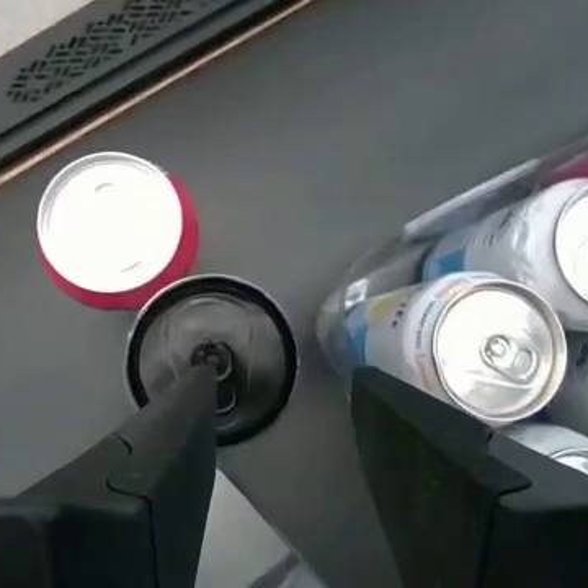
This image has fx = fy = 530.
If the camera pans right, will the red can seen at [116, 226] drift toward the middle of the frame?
No.
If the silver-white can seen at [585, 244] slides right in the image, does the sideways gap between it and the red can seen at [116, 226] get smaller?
No.
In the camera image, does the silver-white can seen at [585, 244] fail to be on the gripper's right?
No.
